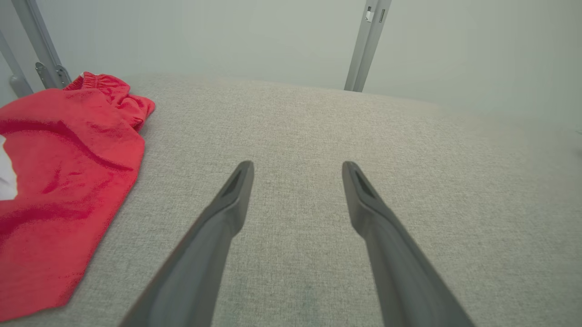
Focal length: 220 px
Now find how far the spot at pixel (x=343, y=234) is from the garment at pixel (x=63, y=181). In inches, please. 9in
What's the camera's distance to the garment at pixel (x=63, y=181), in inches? 7in
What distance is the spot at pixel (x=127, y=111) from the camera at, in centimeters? 25cm
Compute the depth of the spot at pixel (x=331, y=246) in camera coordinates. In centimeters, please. 17cm
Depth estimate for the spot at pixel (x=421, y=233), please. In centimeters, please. 19cm
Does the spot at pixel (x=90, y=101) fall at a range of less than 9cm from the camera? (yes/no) No
